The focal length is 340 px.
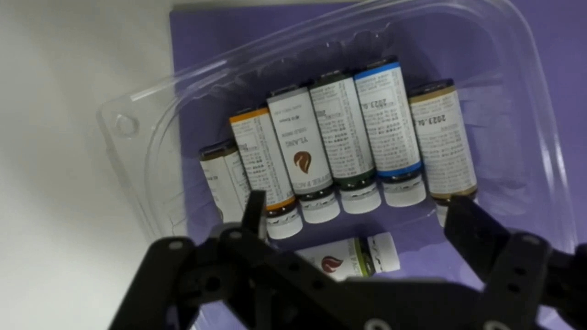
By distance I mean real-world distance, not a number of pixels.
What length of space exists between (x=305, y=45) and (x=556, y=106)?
0.453 feet

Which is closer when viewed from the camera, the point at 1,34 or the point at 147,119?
the point at 147,119

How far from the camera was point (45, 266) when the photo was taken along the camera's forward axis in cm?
26.1

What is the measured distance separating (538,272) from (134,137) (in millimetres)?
165

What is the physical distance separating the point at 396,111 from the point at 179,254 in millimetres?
121

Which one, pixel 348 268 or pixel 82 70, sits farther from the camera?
pixel 82 70

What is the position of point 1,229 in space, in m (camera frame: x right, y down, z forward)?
(-0.228, 0.049, 0.261)

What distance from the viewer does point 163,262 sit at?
0.099 metres

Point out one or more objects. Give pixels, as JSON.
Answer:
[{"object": "clear container", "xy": [500, 151]}]

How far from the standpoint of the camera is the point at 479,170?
19.2 centimetres

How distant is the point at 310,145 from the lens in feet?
0.588

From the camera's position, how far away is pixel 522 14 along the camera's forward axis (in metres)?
0.170

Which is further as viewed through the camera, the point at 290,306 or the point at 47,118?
the point at 47,118

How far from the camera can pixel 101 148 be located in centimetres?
23.0

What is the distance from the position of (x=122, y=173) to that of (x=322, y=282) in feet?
0.635

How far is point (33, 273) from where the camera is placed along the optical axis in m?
0.265

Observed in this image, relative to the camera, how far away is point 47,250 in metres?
0.257

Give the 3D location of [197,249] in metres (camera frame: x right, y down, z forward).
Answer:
(-0.033, 0.028, 0.114)
